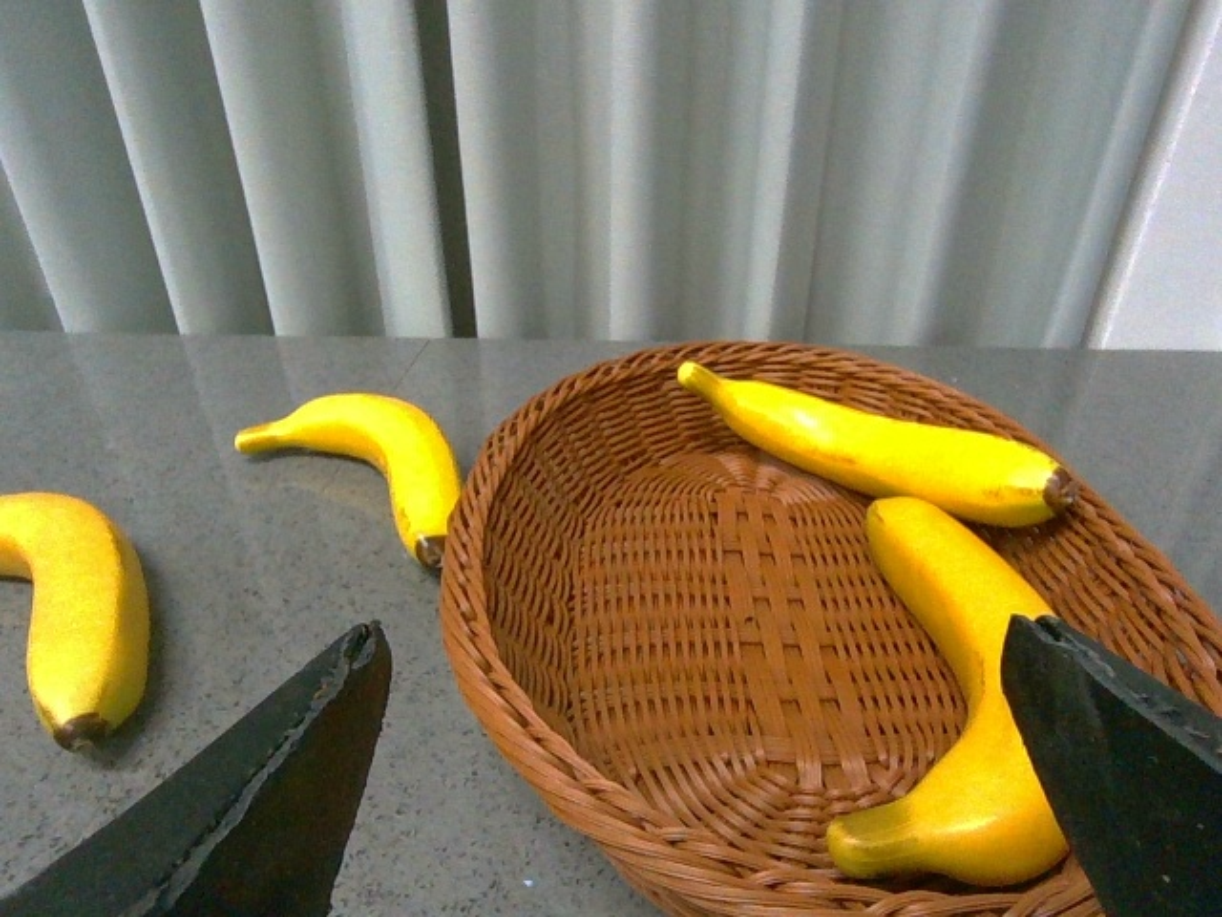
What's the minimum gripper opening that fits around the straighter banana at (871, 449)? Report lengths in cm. 4.0 centimeters
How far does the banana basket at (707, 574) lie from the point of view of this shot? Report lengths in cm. 34.7 centimeters
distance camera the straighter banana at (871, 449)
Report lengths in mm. 367 millimeters
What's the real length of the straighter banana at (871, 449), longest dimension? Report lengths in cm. 17.8 centimeters
